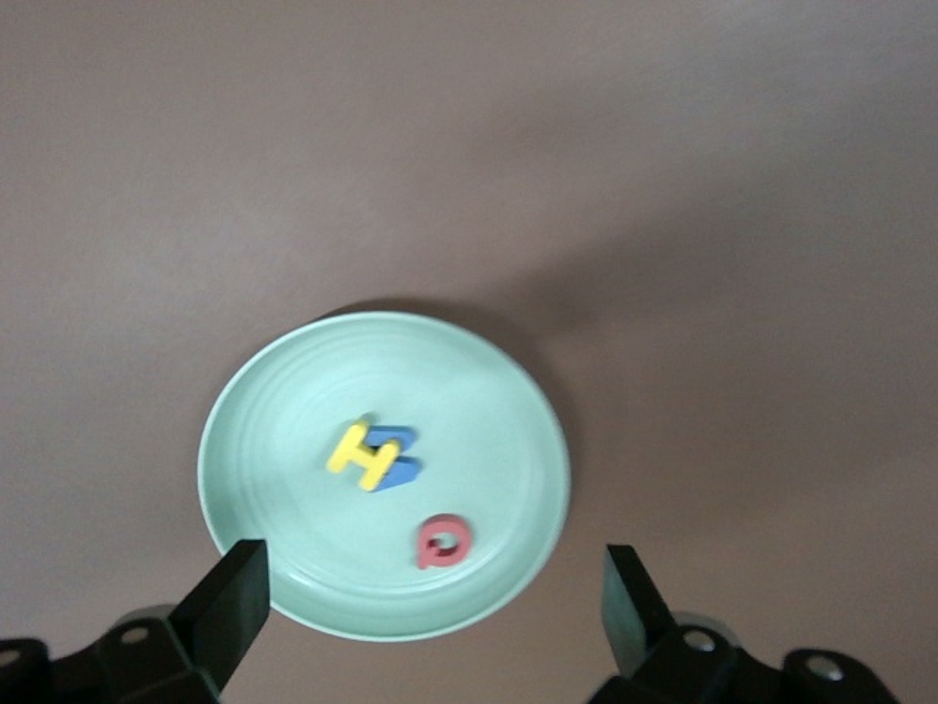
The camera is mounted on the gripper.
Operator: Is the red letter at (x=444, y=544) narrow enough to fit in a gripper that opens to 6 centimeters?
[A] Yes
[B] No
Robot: A
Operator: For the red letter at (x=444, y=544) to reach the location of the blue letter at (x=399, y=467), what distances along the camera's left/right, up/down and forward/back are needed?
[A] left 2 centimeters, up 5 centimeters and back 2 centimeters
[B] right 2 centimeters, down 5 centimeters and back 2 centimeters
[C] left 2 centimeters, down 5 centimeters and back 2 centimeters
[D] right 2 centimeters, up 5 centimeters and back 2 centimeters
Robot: A
